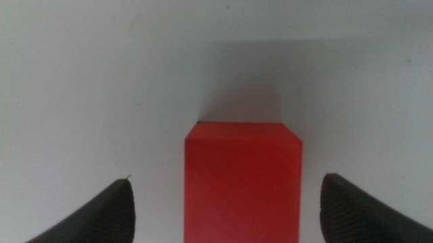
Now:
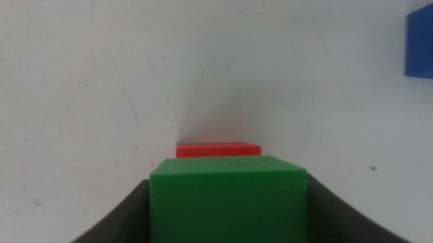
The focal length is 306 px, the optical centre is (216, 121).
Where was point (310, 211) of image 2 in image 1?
on the gripper
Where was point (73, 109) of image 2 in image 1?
out of view
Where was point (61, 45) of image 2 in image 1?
out of view
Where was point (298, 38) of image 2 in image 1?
out of view
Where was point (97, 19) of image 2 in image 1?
out of view
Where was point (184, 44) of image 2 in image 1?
out of view
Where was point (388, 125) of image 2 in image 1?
out of view
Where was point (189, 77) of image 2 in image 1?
out of view
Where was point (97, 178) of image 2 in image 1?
out of view
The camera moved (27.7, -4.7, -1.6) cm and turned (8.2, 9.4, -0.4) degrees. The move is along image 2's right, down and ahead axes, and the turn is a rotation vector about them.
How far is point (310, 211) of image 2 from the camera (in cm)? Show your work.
Match in image 1: it moves with the camera, so can't triangulate
Depth ≈ 10.1 cm
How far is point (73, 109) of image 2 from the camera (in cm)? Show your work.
Match in image 1: out of view, so can't triangulate
Depth ≈ 21.5 cm
